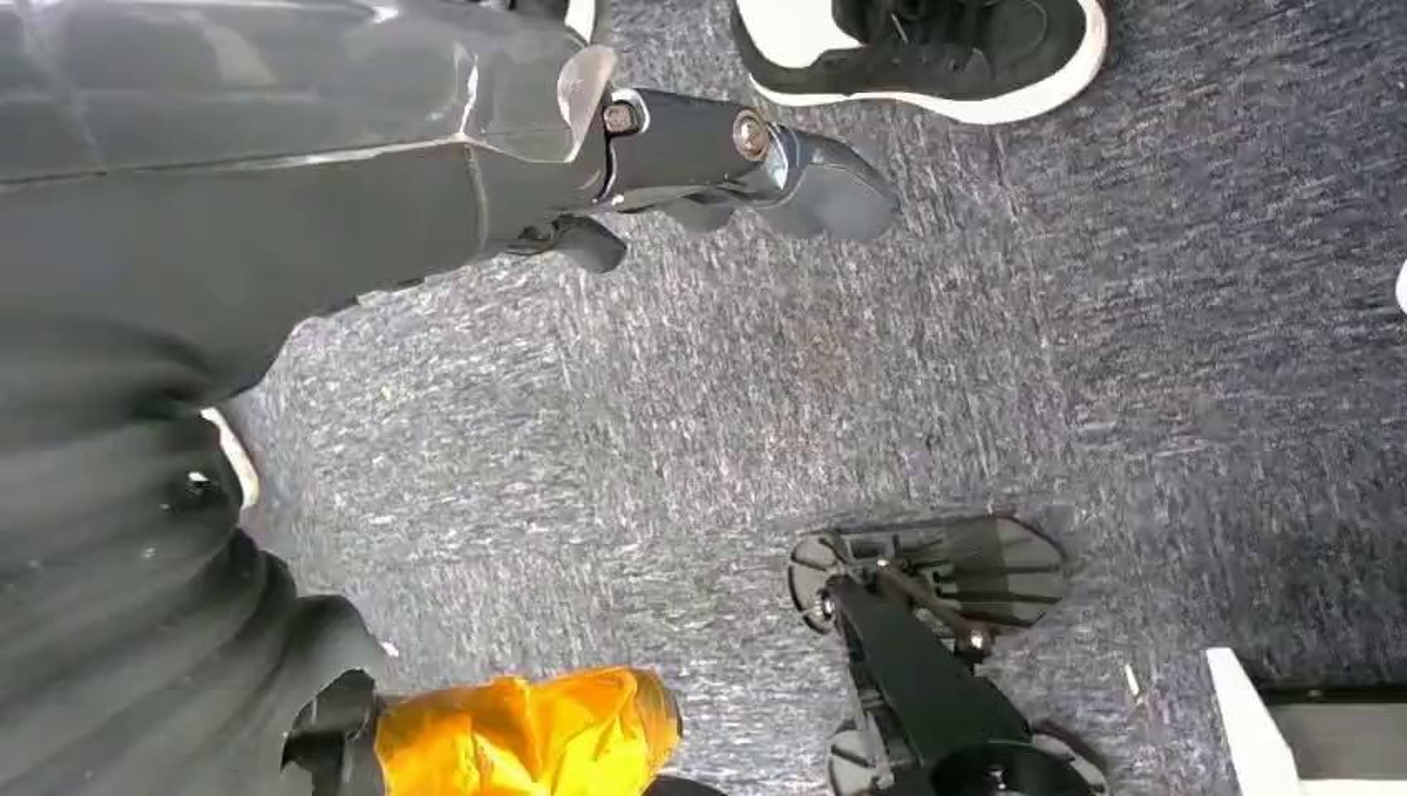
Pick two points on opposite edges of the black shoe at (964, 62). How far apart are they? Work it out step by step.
Real size ≈ 26.3 cm
Edges: (744, 62), (1100, 62)
Size in pixels = 1100 − 744 = 356 px
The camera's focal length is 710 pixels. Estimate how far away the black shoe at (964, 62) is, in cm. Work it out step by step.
Depth = focal length × real size ÷ size in pixels = 710 × 26.3 ÷ 356 = 52.5 cm
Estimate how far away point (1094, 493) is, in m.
0.550
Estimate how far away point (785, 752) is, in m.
0.705
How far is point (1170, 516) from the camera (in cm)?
52.8
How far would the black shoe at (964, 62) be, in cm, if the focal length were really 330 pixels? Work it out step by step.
Depth = focal length × real size ÷ size in pixels = 330 × 26.3 ÷ 356 = 24.4 cm
